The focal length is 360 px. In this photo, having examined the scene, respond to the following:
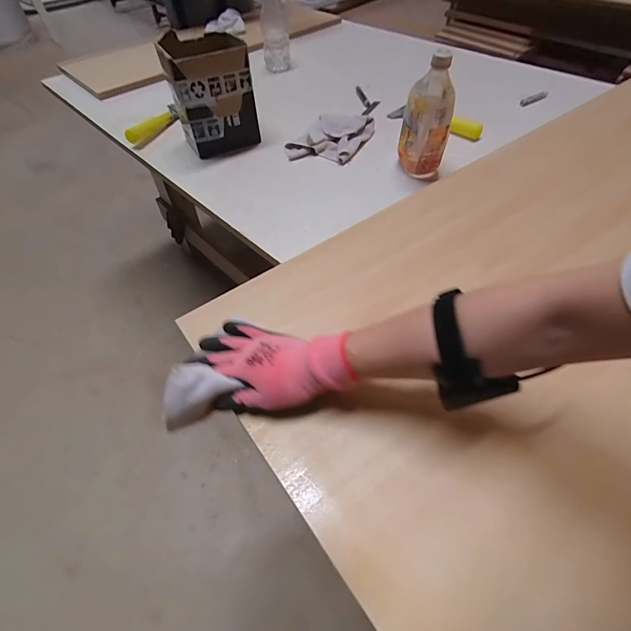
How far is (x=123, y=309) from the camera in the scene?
1.55 m

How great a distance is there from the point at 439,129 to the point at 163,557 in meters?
1.17

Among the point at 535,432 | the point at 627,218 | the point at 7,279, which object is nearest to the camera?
the point at 535,432

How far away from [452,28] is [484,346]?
7.640ft

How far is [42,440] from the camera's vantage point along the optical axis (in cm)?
118.5

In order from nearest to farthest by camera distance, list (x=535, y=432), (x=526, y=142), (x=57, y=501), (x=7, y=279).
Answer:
(x=535, y=432), (x=526, y=142), (x=57, y=501), (x=7, y=279)

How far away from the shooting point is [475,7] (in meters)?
2.02

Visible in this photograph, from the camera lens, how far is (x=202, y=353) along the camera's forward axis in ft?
1.41

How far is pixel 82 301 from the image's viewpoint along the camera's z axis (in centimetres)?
150.3

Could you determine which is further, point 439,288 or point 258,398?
point 439,288

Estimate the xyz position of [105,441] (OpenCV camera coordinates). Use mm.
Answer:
(-669, 402, 1155)

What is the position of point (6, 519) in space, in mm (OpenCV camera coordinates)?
(-892, 588, 1047)

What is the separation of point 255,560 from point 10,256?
5.136 feet

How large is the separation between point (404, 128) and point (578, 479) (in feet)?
2.00

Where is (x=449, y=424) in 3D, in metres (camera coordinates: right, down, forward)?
(0.137, 0.111, 0.371)

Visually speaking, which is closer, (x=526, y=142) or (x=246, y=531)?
(x=526, y=142)

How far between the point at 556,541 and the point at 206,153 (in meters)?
0.83

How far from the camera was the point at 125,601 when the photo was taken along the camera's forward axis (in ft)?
2.91

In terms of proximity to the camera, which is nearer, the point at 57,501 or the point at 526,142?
the point at 526,142

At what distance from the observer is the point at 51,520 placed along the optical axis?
102.9cm

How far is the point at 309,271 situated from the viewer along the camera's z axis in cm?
52.5

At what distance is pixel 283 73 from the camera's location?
1.10 metres

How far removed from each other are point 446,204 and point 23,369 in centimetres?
155.0
